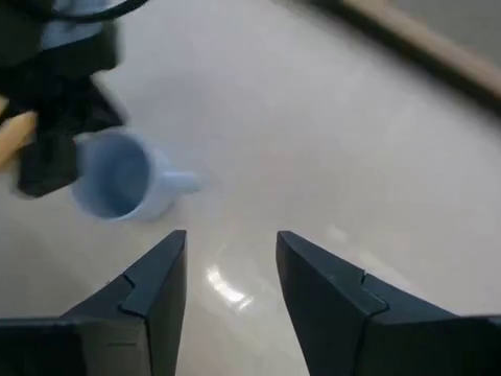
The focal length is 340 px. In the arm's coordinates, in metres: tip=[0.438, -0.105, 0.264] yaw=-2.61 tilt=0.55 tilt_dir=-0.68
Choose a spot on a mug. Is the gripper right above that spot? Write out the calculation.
Mug: at (129, 186)
Spot straight below the gripper: (268, 242)
Gap right in the picture ≈ -0.155 m
Gap up in the picture ≈ 0.063 m
Picture right, in the arm's axes = (cos(yaw), sin(yaw)) = (cos(-2.61), sin(-2.61)) = (-0.862, -0.507)
Picture up, in the arm's axes = (-sin(yaw), cos(yaw)) = (0.507, -0.862)
Move = gap right × picture right + gap up × picture up = -0.155 × (-0.862, -0.507) + 0.063 × (0.507, -0.862) = (0.166, 0.024) m
Goal = tip + move = (0.438, -0.105) + (0.166, 0.024) = (0.604, -0.081) m
Length of the move = √(0.166² + 0.024²) = 0.168 m
Lined up (within 0.02 m)? 0.168 ≥ 0.02, so no
